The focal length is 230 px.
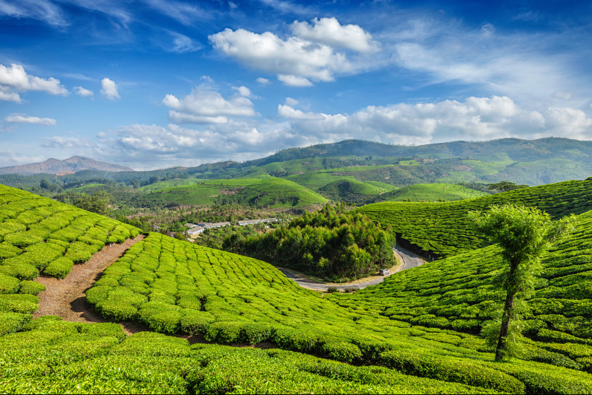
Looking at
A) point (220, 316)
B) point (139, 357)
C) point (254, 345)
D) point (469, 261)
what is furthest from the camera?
point (469, 261)

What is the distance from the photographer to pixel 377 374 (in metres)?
12.6

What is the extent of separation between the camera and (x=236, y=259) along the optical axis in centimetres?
6438

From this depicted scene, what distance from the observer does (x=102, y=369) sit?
10367 millimetres

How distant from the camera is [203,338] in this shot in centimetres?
2020

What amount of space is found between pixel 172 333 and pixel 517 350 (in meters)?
26.6

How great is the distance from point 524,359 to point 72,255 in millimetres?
49812

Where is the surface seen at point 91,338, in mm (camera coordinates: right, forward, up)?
(-14510, 16391, -9977)

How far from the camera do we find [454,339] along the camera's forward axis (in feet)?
77.7

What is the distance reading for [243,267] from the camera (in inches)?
2271

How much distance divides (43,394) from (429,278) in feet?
181

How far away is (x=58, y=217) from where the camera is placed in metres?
38.7

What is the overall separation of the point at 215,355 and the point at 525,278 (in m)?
20.9

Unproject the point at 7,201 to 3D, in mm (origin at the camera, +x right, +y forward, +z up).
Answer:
(-46728, 37375, -693)

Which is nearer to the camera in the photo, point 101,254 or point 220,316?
point 220,316

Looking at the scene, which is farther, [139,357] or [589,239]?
[589,239]

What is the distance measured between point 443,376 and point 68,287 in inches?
1459

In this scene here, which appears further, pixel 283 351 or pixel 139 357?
pixel 283 351

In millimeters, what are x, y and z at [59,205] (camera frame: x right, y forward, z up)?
(-46605, 45469, -1620)

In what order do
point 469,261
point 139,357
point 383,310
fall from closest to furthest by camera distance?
point 139,357 → point 383,310 → point 469,261

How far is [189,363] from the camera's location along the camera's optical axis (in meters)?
12.4

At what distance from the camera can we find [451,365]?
546 inches

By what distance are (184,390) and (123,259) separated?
107 ft
